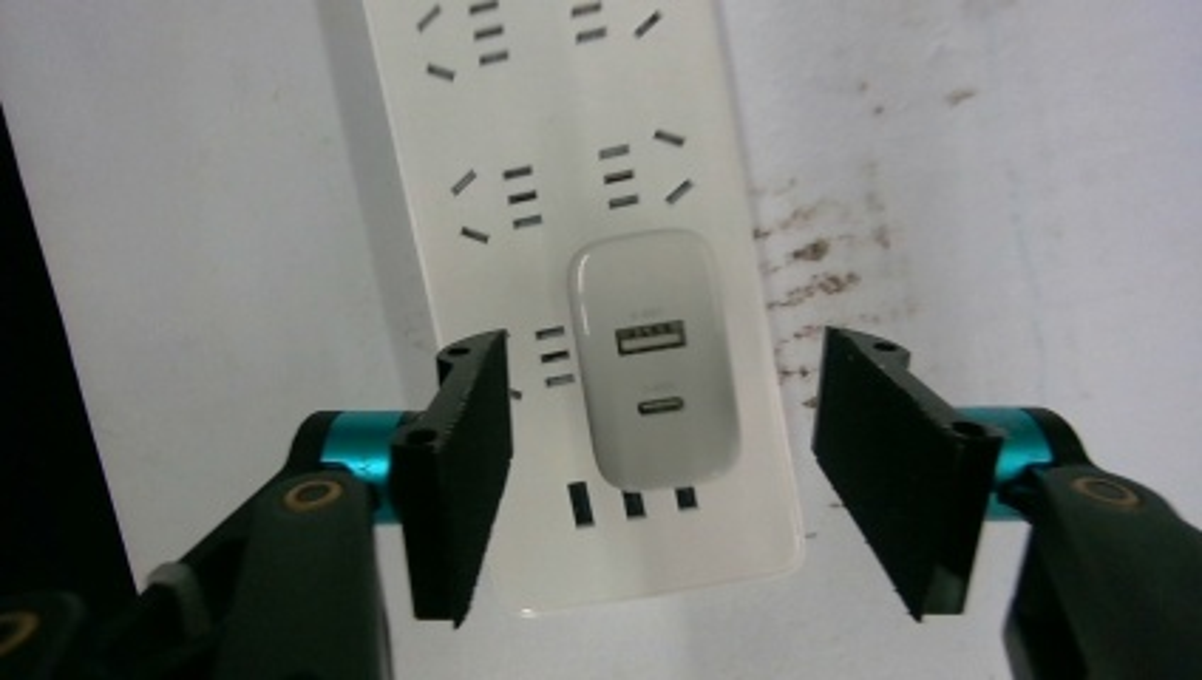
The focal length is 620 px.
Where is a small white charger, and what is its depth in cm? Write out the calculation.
Position in the image: (653, 358)
Endpoints: (636, 233), (672, 489)
Apparent size = sqrt((672 - 636)**2 + (489 - 233)**2) = 259 px
Physical size ~ 6.8 cm
Depth = focal length * physical size / apparent size = 620 * 6.8 / 259 = 16.3 cm
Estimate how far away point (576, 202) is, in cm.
15.9
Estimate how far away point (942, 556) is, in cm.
7.1
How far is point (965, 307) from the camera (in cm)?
18.3
